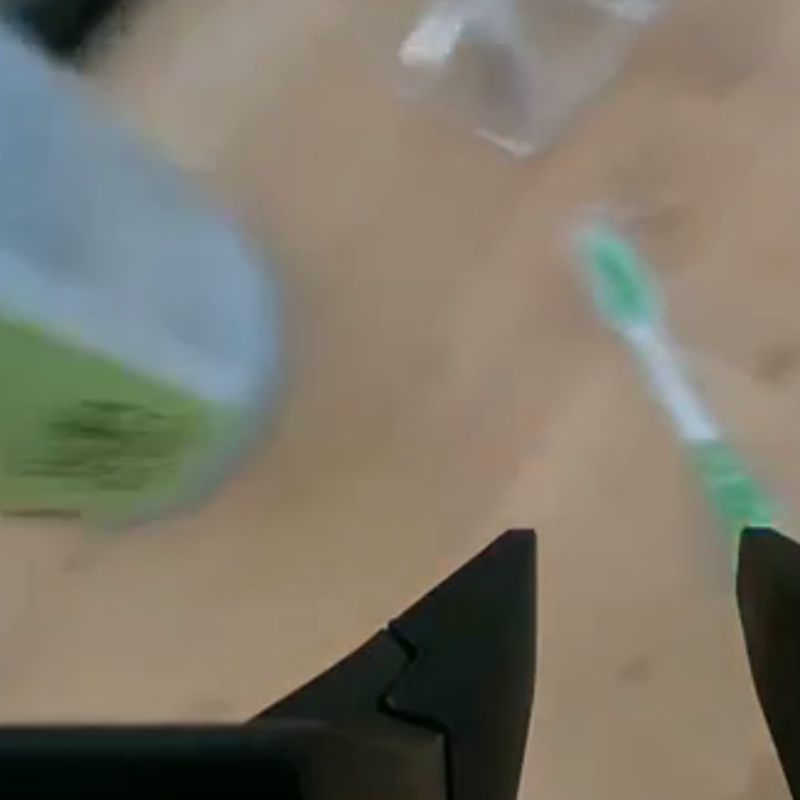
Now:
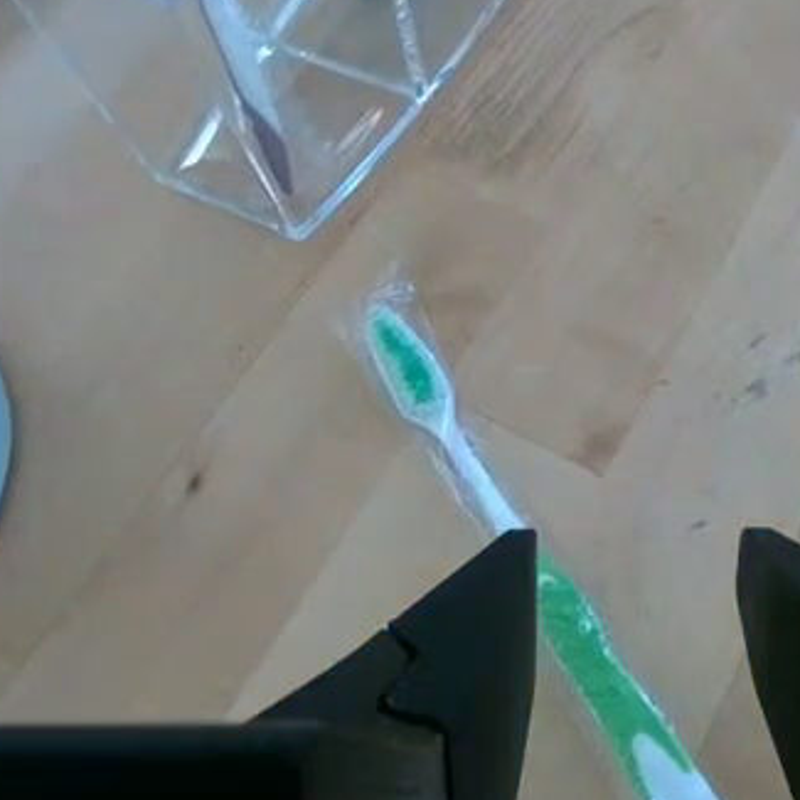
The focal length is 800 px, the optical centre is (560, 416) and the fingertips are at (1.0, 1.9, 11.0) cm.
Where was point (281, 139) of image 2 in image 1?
[512, 58]
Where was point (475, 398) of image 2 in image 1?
[676, 312]
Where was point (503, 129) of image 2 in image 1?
[714, 52]
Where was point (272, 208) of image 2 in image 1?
[500, 124]
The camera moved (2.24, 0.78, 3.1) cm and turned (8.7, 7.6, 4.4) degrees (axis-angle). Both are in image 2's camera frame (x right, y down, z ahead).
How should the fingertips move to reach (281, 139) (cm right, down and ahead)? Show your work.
In image 1: (512, 58)
Lens distortion: small
Without the rotation = (512, 58) rotated by (-8.7, -7.6, -4.4) degrees = (387, 199)
Parallax in x = 387 - 281 = 106 px
Pixels from centre = 387 - 560 = -173 px
Depth = (focal length * move right - pixels from centre * move ahead) / parallax = (800 * 2.24 - (-173) * 3.1) / 106 = (1792 - (-536.3)) / 106 = 2328.3 / 106 = 22.0 cm
Right of the camera = (x - centre x) * depth / focal length = (281 - 560) * 22.0 / 800 = -7.7 cm
Down from the camera = (y - centre y) * depth / focal length = (139 - 416) * 22.0 / 800 = -7.6 cm
Offset = (right, down, depth) - fingertips = (-7.7, -7.6, 22.0) - (1.0, 1.9, 11.0) = (-8.7, -9.5, 11.0) cm
Is that point where the fingertips would close? no
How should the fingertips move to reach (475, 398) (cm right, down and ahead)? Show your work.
In image 1: (676, 312)
Lens distortion: small
Without the rotation = (676, 312) rotated by (-8.7, -7.6, -4.4) degrees = (565, 430)
Parallax in x = 565 - 475 = 90 px
Pixels from centre = 565 - 560 = 5 px
Depth = (focal length * move right - pixels from centre * move ahead) / parallax = (800 * 2.24 - 5 * 3.1) / 90 = (1792 - 15.5) / 90 = 1776.5 / 90 = 19.7 cm
Right of the camera = (x - centre x) * depth / focal length = (475 - 560) * 19.7 / 800 = -2.1 cm
Down from the camera = (y - centre y) * depth / focal length = (398 - 416) * 19.7 / 800 = -0.4 cm
Offset = (right, down, depth) - fingertips = (-2.1, -0.4, 19.7) - (1.0, 1.9, 11.0) = (-3.1, -2.3, 8.7) cm
Is that point where the fingertips would close? no
